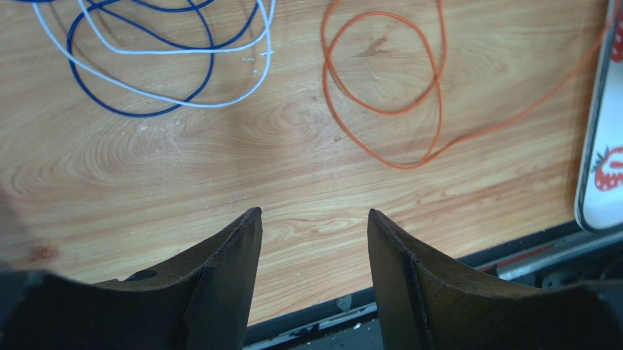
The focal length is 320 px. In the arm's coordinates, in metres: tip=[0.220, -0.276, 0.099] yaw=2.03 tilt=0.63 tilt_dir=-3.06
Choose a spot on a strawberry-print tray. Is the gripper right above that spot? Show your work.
Strawberry-print tray: pixel (600, 183)
Spot straight below the gripper: (283, 169)
Gap right in the image ≈ 0.318 m
Gap up in the image ≈ -0.032 m
Image right, in the arm's axes = (cos(yaw), sin(yaw)) = (cos(2.03), sin(2.03)) = (-0.443, 0.896)
Image up, in the arm's axes = (-sin(yaw), cos(yaw)) = (-0.896, -0.443)
Move = gap right × image right + gap up × image up = 0.318 × (-0.443, 0.896) + (-0.032) × (-0.896, -0.443) = (-0.112, 0.299) m
New position = tip + move = (0.220, -0.276) + (-0.112, 0.299) = (0.108, 0.023) m
Distance to move = √((-0.112)² + 0.299²) = 0.319 m
Lined up (within 0.02 m)? 0.319 ≥ 0.02, so no
